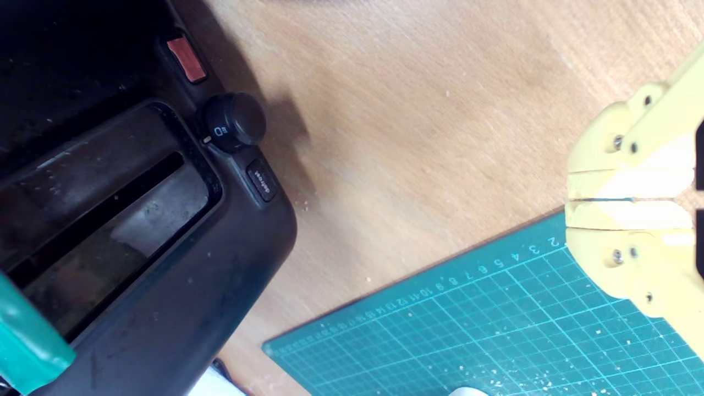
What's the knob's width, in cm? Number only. 3.9
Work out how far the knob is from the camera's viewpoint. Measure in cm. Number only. 25.7
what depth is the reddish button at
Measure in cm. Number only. 25.4
